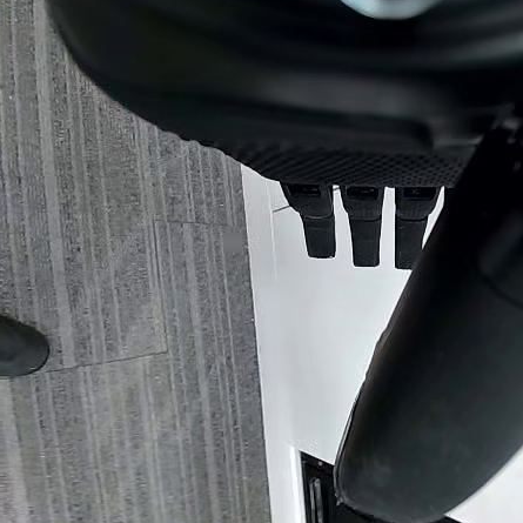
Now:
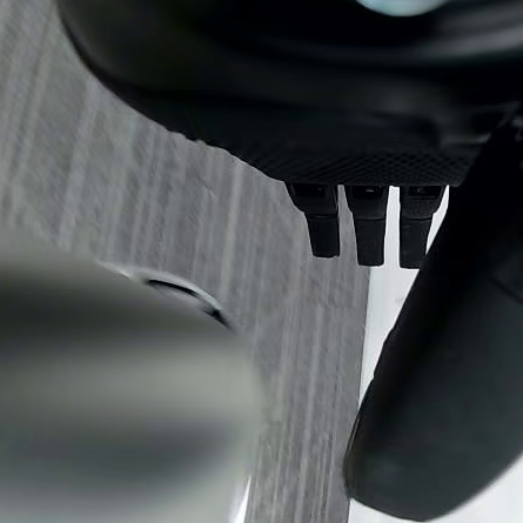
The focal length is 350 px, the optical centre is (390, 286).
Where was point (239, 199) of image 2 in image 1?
[46, 100]
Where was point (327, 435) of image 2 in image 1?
[224, 357]
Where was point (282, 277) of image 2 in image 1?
[129, 194]
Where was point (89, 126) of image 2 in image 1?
out of view
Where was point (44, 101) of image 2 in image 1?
out of view
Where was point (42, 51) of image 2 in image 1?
out of view
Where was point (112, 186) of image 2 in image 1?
out of view
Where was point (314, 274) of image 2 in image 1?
[170, 188]
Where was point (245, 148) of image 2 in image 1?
on the gripper
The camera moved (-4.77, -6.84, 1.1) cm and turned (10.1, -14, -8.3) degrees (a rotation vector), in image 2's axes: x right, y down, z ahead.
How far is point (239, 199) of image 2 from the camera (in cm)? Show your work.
In image 1: (46, 100)
Lens distortion: too large to triangulate
Depth by eye ≈ 60.0 cm
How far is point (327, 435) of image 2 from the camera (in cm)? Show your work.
In image 1: (224, 357)
Lens distortion: small
With the camera's turn undone = (224, 357) rotated by (-10.1, 14, 8.3) degrees = (302, 397)
Parallax in y = 397 - 435 = -38 px
Pixels from centre = 397 - 286 = 111 px
Depth = (focal length × move down - pixels from centre × move ahead) / parallax = (350 × (-6.84) - 111 × 1.1) / (-38) = (-2394 - 122.1) / (-38) = -2516.1 / (-38) = 66.2 cm
